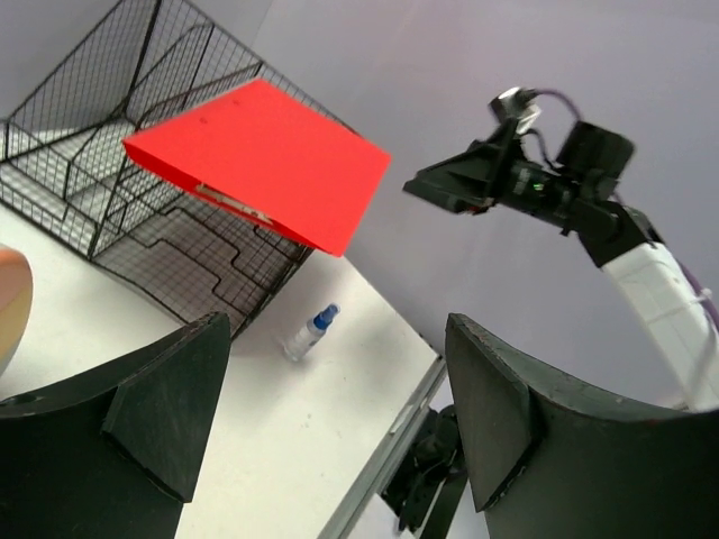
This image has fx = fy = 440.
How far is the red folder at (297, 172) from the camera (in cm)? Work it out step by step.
True span ≈ 24.5 cm
Opposite edges: (181, 113), (367, 208)
Span in the image = √((367 − 181)² + (208 − 113)²) = 209 px
Distance from the camera = focal length × true span / span in the image = 440 × 24.5 / 209 = 51.6 cm
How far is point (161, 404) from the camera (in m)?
0.099
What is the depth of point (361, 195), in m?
0.552
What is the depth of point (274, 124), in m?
0.594
